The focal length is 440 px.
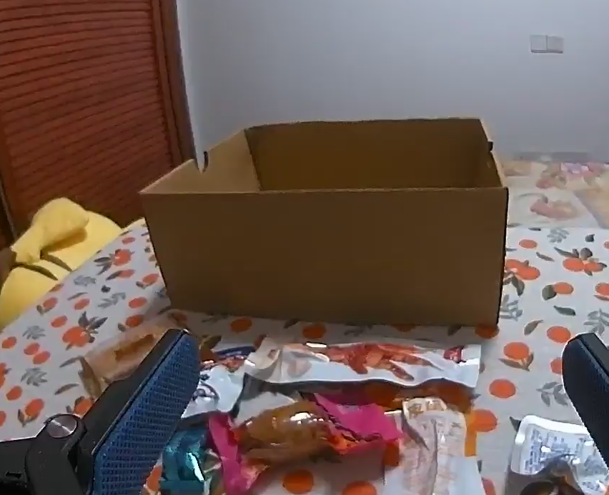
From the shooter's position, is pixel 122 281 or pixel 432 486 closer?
pixel 432 486

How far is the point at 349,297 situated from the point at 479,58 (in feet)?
6.440

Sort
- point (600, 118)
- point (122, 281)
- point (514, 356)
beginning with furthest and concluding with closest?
point (600, 118)
point (122, 281)
point (514, 356)

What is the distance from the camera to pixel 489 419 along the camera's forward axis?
0.254 m

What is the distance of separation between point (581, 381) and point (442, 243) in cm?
23.2

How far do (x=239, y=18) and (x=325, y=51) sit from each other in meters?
0.521

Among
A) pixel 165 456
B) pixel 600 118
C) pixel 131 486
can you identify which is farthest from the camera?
pixel 600 118

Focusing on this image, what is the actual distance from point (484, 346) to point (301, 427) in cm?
16.3

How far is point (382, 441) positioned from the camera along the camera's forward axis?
0.783 feet

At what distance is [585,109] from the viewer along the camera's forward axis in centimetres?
181.7

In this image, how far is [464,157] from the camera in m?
0.492

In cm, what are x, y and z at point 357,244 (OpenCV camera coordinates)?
(3.9, -0.2, 33.0)

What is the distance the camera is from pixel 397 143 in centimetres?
51.0

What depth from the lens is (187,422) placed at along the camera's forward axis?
278 mm

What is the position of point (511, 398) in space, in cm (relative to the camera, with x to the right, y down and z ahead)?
(13.6, 10.7, 26.4)

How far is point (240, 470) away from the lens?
0.236 metres

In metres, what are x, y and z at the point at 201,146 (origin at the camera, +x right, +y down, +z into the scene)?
(-0.622, -0.583, 2.529)

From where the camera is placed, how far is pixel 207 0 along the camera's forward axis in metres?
2.102

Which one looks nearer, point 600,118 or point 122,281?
point 122,281

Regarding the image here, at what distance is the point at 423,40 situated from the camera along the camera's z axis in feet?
6.280

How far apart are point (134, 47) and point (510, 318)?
49.74 inches

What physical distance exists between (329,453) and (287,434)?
3.8 centimetres

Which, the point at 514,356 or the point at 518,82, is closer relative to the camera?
the point at 514,356
